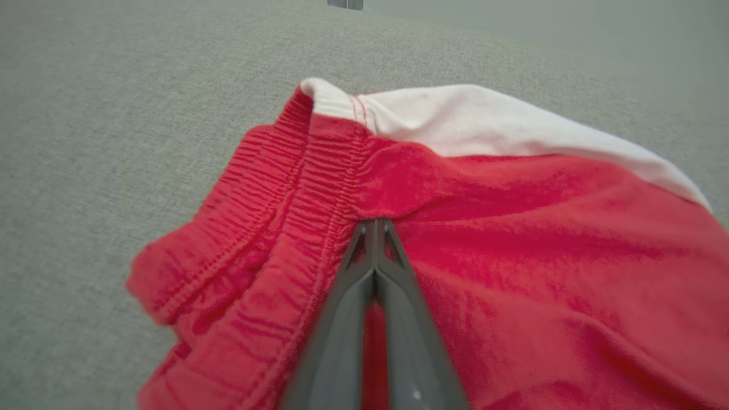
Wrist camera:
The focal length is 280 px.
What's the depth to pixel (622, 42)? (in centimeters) About 47.3 cm from the camera.
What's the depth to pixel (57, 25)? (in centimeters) About 21.3 cm from the camera.
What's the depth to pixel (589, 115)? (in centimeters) About 16.8 cm from the camera.
